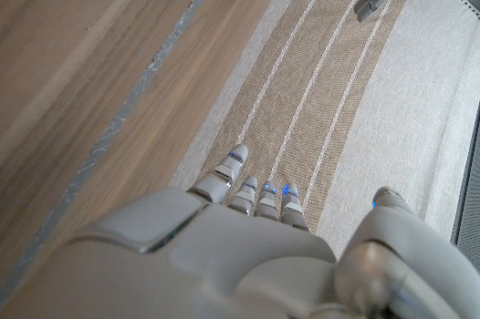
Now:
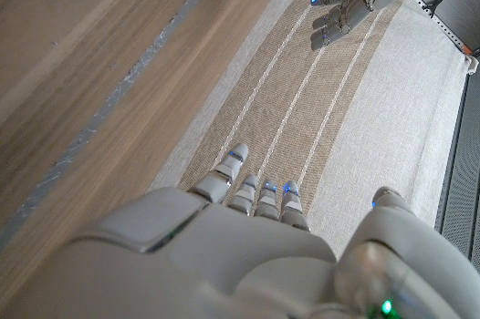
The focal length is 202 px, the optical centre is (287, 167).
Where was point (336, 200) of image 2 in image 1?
[354, 185]
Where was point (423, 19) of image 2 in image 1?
out of view
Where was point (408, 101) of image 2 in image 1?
[427, 81]
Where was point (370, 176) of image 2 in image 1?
[388, 161]
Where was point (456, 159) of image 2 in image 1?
[478, 142]
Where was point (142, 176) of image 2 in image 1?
[166, 165]
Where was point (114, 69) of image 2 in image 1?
[140, 56]
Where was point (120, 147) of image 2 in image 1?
[146, 136]
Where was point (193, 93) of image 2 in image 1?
[209, 82]
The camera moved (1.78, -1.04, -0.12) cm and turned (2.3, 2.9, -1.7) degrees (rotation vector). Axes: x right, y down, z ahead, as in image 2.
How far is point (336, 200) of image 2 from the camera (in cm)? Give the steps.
Same point in image 1: (354, 185)
Lens distortion: small
Corrected for the turn = (354, 185) rotated by (-2.3, -2.9, 1.7) degrees = (342, 195)
Shift in x = 342 - 336 = 6 px, too small to triangulate
Depth by eye: about 56.2 cm
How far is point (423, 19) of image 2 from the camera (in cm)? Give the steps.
Same point in image 1: out of view, so can't triangulate
Depth by eye: about 82.8 cm
